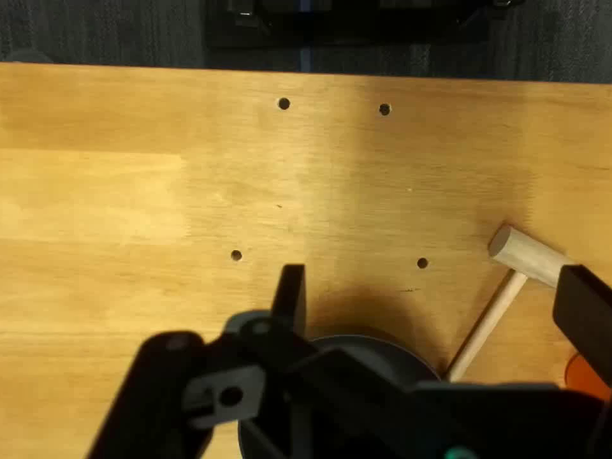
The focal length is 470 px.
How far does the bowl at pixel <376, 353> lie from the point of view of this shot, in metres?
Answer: 0.397 m
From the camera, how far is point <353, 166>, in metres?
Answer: 0.381 m
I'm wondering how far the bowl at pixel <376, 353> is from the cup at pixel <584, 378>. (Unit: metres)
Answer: 0.178 m
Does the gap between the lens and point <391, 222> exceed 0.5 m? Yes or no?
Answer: No
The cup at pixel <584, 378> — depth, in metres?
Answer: 0.379 m
